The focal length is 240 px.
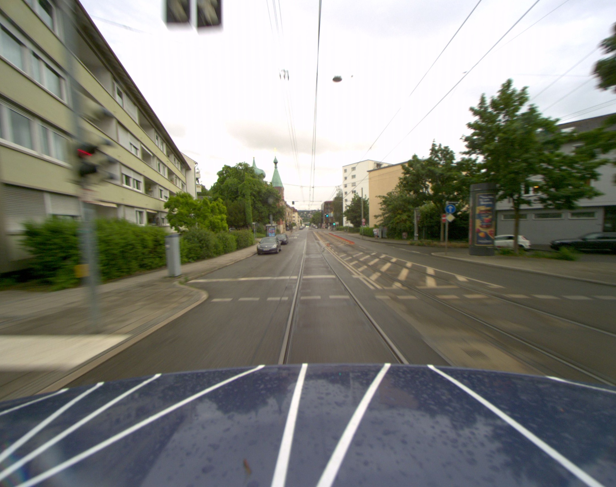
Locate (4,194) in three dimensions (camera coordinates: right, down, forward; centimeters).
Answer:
(-955, -153, 759)

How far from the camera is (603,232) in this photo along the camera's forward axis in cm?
2250

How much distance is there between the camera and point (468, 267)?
41.4 feet

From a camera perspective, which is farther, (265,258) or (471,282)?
(265,258)

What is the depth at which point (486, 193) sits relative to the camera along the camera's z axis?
52.1ft

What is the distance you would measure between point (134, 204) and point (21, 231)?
10716 millimetres

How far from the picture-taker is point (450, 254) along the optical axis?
19.0 m

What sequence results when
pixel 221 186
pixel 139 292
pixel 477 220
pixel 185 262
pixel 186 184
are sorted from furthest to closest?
pixel 221 186 > pixel 186 184 > pixel 477 220 > pixel 185 262 > pixel 139 292

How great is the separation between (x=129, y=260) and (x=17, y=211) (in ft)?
11.5

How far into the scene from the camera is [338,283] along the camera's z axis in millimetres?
8850

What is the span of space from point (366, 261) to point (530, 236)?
2130cm

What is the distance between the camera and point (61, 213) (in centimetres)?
1019

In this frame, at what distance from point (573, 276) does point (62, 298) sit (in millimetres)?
17436

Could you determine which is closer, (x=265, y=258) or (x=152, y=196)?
(x=265, y=258)

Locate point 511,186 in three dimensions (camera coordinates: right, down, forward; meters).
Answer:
(12.55, -3.54, 15.22)

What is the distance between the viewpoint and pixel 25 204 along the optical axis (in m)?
8.39

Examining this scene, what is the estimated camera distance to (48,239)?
7.25 m

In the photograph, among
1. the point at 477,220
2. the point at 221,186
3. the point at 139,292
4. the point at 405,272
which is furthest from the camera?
the point at 221,186

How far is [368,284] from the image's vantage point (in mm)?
8669

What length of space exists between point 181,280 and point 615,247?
2877 centimetres

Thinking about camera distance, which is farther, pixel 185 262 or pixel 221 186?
pixel 221 186

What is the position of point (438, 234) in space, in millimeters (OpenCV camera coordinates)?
(18311, -1317, 34527)

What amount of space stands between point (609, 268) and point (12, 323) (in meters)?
22.3
